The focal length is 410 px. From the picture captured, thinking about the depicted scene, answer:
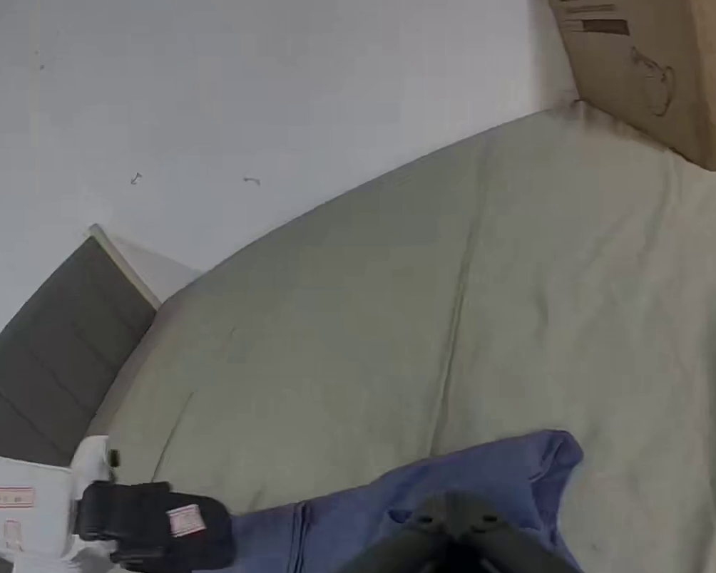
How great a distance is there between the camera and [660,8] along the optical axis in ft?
1.249

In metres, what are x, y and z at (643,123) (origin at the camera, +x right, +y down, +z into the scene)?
(0.516, -0.330, 0.596)

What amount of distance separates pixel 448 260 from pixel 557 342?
24.2cm

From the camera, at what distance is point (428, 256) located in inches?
23.87

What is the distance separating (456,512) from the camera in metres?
0.090

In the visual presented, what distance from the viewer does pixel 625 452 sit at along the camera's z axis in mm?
233

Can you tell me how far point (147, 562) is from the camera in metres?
0.225

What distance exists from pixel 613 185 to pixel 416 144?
0.647 meters

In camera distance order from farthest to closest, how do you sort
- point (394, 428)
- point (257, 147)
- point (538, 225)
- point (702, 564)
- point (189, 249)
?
point (189, 249) > point (257, 147) > point (538, 225) > point (394, 428) > point (702, 564)

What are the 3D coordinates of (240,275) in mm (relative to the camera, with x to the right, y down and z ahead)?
(-310, -32, 1051)

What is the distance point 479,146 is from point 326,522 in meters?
0.872

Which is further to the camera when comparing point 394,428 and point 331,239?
point 331,239

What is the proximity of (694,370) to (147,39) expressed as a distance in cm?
137.5

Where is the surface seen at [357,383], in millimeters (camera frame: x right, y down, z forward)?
(-2, 112, 464)

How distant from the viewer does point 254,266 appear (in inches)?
41.23

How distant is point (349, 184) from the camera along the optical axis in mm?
1150

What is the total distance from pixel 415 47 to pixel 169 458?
3.401 ft

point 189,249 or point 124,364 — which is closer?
point 124,364

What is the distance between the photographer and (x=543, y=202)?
1.852ft

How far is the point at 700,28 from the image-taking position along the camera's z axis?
322 millimetres

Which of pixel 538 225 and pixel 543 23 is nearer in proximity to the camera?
pixel 538 225

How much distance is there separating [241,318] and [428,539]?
78.4 centimetres

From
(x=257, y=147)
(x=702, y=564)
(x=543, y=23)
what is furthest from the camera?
(x=257, y=147)
